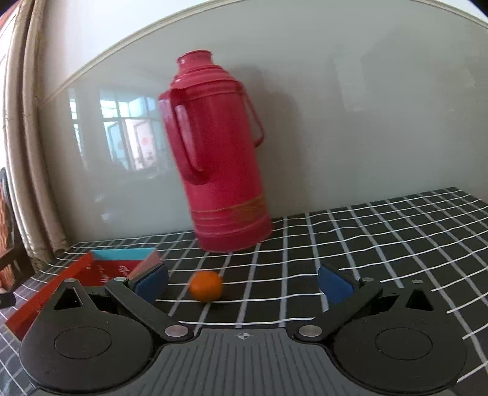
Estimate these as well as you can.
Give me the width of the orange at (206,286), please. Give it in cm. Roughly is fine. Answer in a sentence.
A gripper closing on the orange at (206,286) needs an opening of about 4 cm.
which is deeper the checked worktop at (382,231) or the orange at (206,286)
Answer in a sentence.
Looking at the checked worktop at (382,231) and the orange at (206,286), the one further back is the checked worktop.
